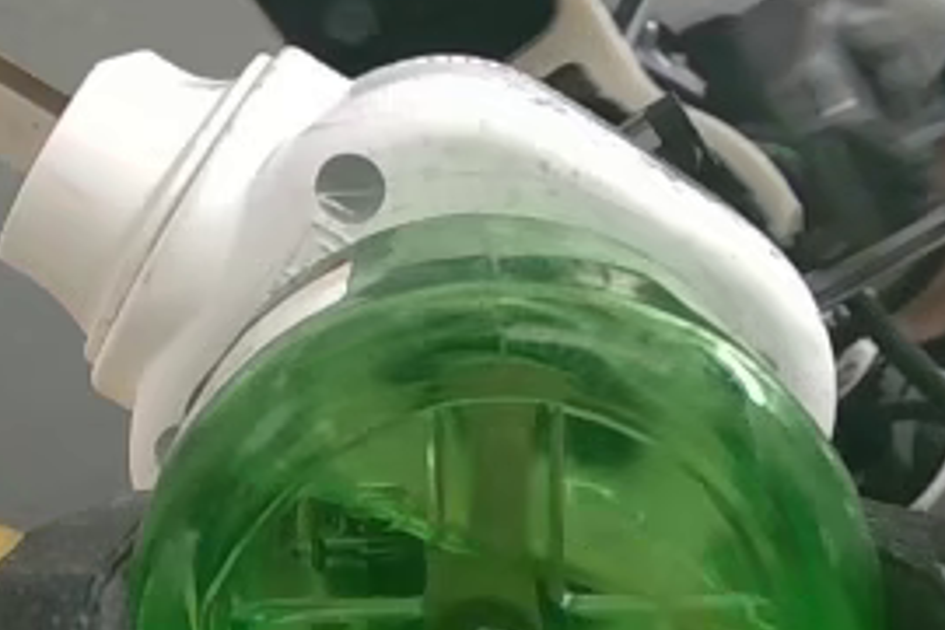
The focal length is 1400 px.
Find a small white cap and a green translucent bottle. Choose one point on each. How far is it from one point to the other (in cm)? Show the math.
Small white cap: at (82, 208), depth ≈ 12.1 cm
Green translucent bottle: at (512, 586), depth ≈ 8.2 cm
Gap across the image ≈ 4.3 cm
Depth gap = 12.1 - 8.2 = 3.9 cm
Total distance = √(gap across the image² + depth gap²) = √(4.3² + 3.9²) = 5.8 cm
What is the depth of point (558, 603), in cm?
8.2
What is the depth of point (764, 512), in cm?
7.8
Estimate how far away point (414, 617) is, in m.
0.083
